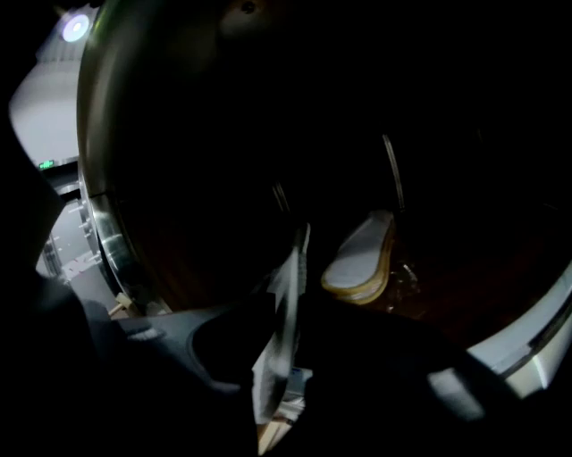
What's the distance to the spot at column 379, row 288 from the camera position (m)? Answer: about 0.132 metres
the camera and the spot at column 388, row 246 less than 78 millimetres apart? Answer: no
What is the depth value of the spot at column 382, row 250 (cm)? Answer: about 16.6 centimetres
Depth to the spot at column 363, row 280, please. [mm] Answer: about 140 millimetres
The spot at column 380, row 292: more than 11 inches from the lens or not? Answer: no
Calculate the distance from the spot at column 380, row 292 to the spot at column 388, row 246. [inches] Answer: about 3.0 inches
